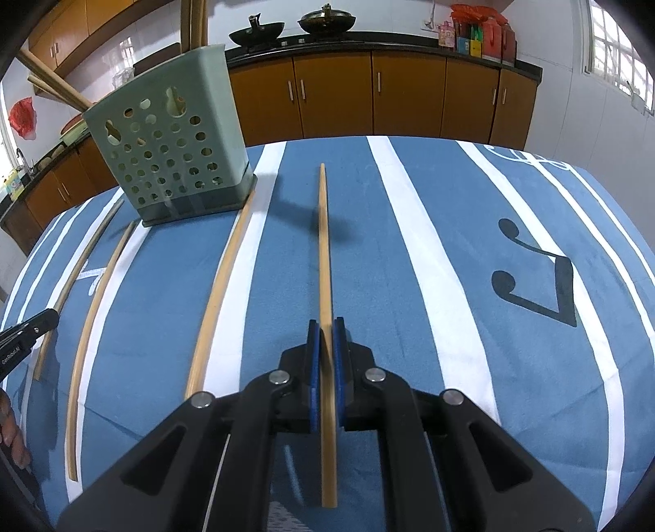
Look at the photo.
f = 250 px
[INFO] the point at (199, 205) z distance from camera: 207 mm
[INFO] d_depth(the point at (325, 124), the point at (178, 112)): 1049 mm
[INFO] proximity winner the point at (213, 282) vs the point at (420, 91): the point at (213, 282)
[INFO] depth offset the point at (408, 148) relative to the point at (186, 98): 148 mm
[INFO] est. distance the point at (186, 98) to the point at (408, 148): 252 mm
